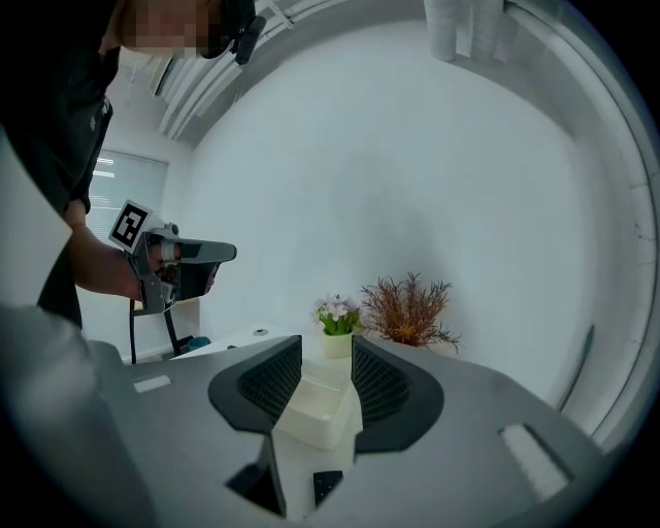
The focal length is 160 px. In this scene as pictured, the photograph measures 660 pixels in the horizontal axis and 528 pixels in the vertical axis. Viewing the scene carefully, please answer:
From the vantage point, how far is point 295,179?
64.4 cm

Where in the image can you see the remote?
(326,485)

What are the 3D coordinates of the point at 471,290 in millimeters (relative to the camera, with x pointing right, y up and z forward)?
(427, -87, 369)

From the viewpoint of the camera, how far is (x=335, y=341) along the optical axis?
456mm

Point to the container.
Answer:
(316, 407)

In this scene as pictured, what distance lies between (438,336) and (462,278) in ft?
0.697

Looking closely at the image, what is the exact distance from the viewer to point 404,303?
1.420 feet

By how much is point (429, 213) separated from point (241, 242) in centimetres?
91.8

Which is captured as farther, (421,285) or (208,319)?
(208,319)

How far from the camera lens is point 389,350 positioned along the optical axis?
0.269 ft

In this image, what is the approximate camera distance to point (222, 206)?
954 millimetres

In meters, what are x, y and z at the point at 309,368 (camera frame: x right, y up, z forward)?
(-0.044, -0.235, 0.301)

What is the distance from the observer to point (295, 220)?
2.134 ft

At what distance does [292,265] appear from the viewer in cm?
66.7

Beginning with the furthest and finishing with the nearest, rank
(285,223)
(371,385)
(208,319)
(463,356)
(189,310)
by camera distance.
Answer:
(189,310)
(208,319)
(285,223)
(463,356)
(371,385)

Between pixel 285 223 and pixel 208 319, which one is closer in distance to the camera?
pixel 285 223

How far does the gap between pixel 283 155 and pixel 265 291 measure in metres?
0.696

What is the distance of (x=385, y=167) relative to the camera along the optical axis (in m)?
0.470

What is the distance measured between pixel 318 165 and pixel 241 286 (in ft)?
2.517
